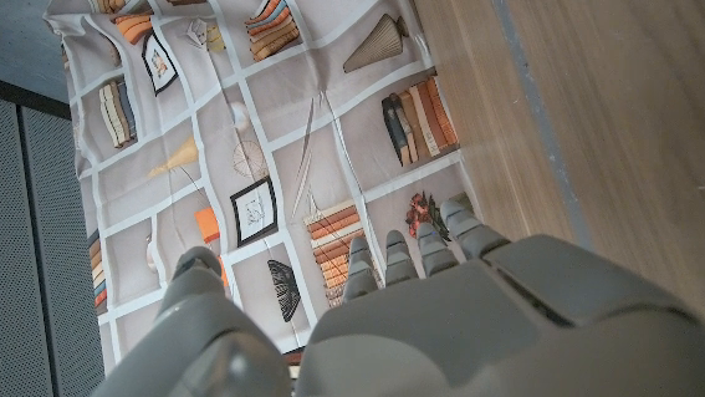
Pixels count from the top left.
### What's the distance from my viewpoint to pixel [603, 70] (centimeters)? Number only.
15.4

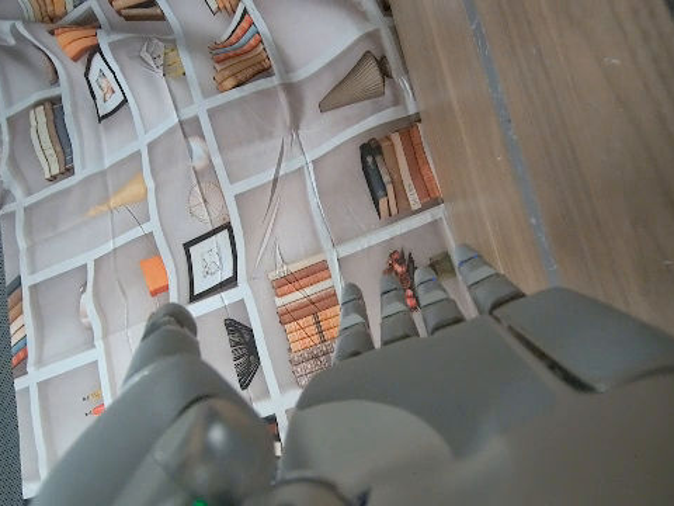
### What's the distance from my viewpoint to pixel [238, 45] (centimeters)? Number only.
62.7

